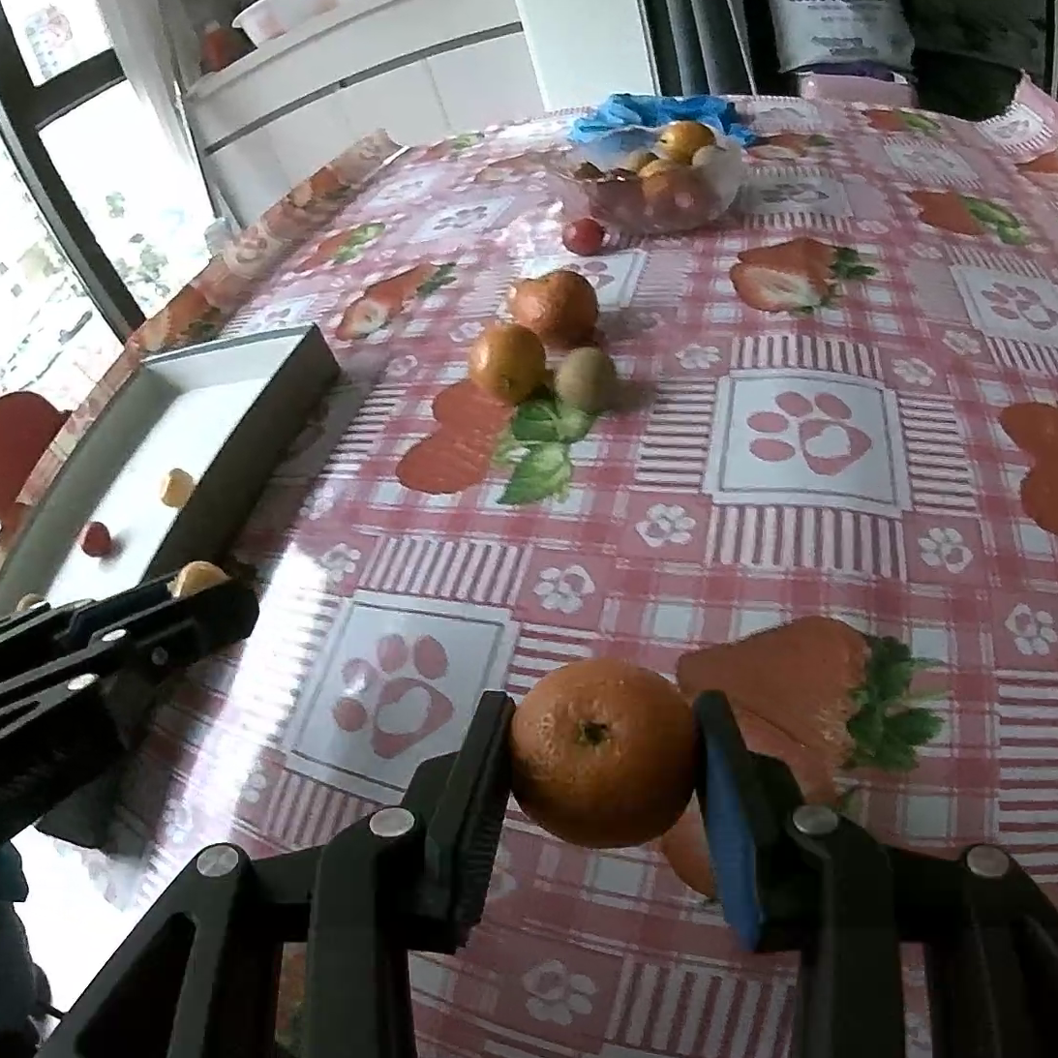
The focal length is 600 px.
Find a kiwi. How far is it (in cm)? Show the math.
Pixel: (585, 377)
Opposite edges: (558, 368), (616, 388)
Apparent size = √((616 - 558)² + (388 - 368)²) = 61 px
True size ≈ 2.5 cm
Distance from the camera = focal length × true size / apparent size = 600 × 2.5 / 61 = 24.6 cm
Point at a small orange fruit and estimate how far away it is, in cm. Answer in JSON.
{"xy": [601, 739], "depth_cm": 9.9}
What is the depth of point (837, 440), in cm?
20.8
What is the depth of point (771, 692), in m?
0.162
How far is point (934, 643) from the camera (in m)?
0.160
